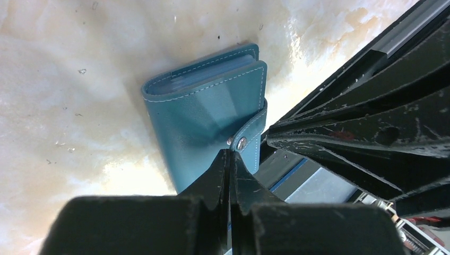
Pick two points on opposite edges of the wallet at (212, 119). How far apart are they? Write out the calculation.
True size ≈ 7.4 cm
Edge pixels: (157, 137), (266, 103)
Size in pixels = sqrt((266 - 157)^2 + (137 - 103)^2) = 114 px
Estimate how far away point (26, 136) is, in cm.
10.5
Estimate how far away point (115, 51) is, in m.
0.11
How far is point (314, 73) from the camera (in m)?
0.20
